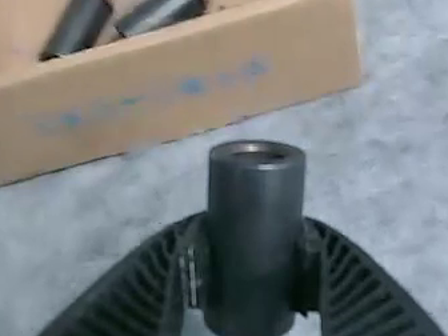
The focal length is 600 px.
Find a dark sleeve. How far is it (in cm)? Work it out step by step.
Location: (251, 231)
Endpoints: (206, 238), (305, 245)
Size in pixels = sqrt((305 - 206)**2 + (245 - 238)**2) = 99 px
Real size ~ 1.9 cm
Distance from the camera = focal length * real size / size in pixels = 600 * 1.9 / 99 = 11.5 cm
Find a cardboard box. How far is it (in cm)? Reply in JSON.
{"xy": [148, 99], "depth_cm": 20.8}
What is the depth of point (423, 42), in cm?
22.9
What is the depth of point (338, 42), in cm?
20.3
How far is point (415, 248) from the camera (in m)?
0.18
